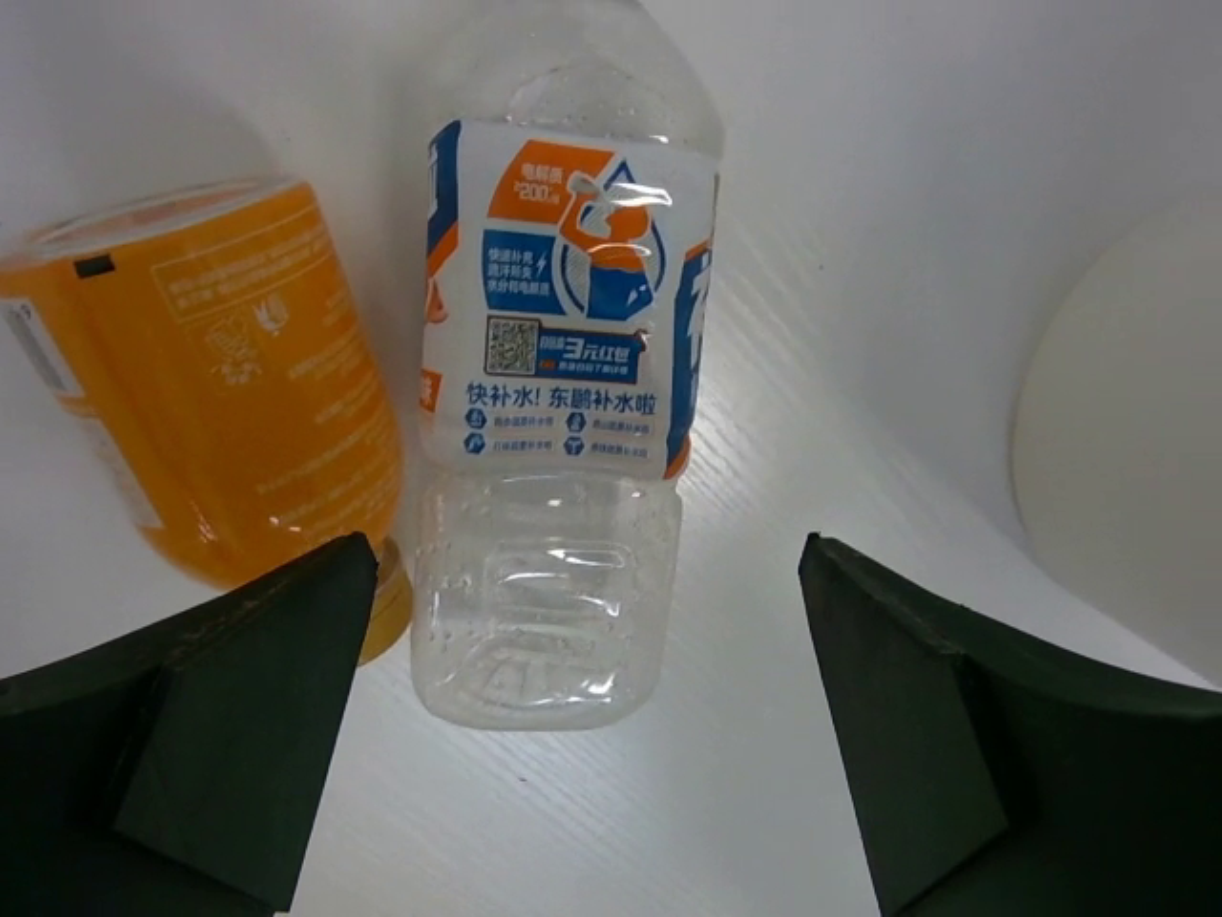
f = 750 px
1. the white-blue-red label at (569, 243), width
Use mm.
60 mm
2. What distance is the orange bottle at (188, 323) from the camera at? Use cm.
13.4 cm
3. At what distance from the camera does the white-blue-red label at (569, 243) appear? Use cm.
15.0 cm
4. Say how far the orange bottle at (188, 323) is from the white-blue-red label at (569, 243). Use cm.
7.2 cm
